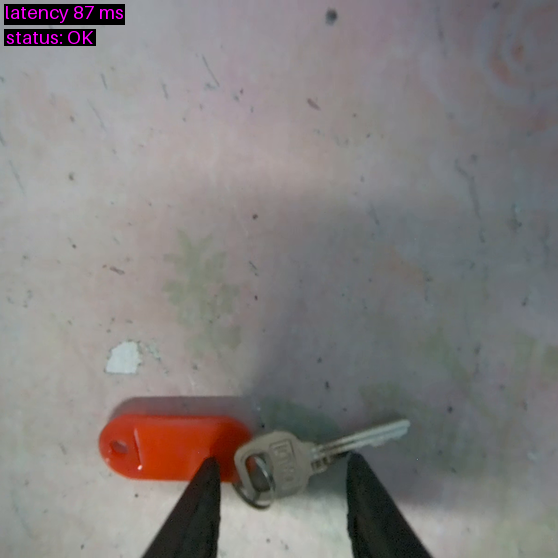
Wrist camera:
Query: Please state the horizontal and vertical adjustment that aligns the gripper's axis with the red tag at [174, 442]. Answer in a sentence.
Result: For a straight-on approach to the red tag at [174, 442], shift the end effector 31mm left and 7mm up.
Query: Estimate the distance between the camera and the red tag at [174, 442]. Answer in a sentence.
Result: The camera is separated from the red tag at [174, 442] by 95mm.
